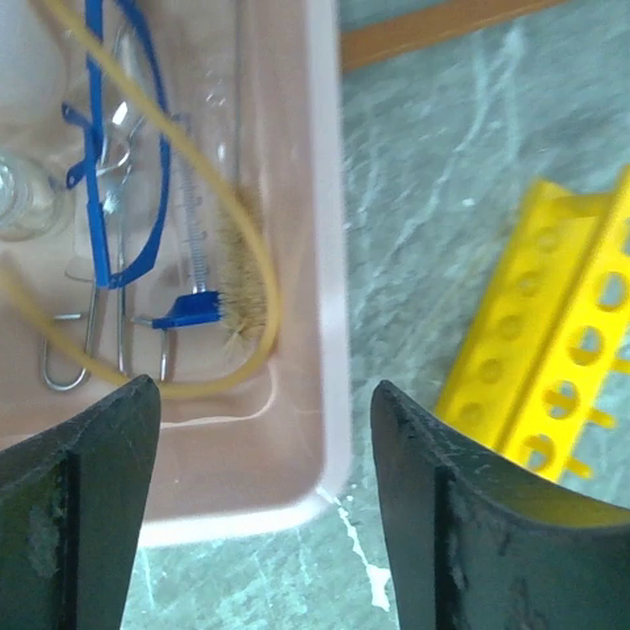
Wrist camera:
Query: Which direction, left or right, aligns the end effector with the yellow holed rack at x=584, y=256?
Result: right
Query: Would a 20 cm advance of the TCP along its approach vector fall short of the yellow holed rack? True or false?
Result: false
